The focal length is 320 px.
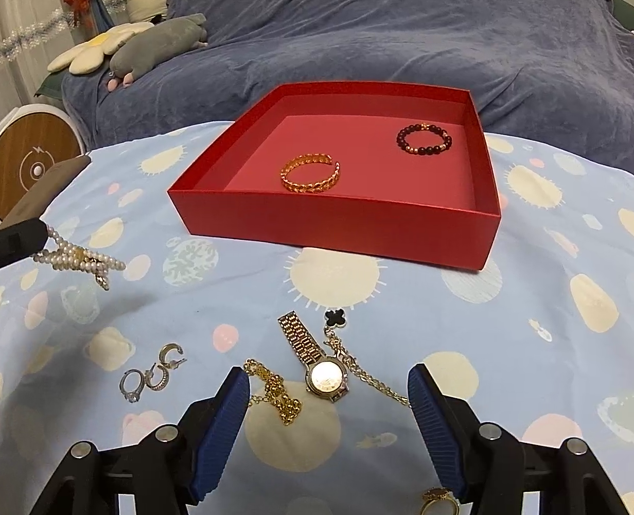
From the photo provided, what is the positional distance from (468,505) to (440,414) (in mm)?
87

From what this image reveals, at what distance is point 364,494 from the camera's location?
12.0 cm

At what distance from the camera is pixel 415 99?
0.34 metres

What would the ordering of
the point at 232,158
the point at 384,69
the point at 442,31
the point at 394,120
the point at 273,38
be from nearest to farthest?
the point at 232,158, the point at 394,120, the point at 384,69, the point at 442,31, the point at 273,38

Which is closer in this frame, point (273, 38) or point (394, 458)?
point (394, 458)

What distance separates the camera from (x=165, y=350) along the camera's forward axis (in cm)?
18.9

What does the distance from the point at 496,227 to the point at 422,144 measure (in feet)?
0.59

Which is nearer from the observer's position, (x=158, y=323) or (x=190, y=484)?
(x=190, y=484)

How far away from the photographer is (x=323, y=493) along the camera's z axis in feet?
0.40

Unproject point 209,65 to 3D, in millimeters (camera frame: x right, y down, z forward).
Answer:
(-329, -594, 801)

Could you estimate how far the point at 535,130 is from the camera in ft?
2.01

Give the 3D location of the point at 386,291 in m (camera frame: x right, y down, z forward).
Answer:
(0.045, 0.022, 0.200)

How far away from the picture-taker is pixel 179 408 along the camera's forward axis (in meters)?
0.16

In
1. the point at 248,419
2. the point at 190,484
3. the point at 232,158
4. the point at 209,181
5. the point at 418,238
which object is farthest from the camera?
the point at 232,158

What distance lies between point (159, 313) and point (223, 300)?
0.171 ft

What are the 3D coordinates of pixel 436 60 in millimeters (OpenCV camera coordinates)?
(284, -491, 632)

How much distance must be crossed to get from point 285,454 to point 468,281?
0.16 m

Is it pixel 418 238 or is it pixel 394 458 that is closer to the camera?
pixel 394 458

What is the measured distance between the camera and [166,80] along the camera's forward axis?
82.7cm

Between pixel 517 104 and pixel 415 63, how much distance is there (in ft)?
0.89

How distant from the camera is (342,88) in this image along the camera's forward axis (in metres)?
0.35

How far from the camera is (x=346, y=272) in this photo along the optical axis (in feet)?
0.70

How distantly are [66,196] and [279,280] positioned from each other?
0.43 meters
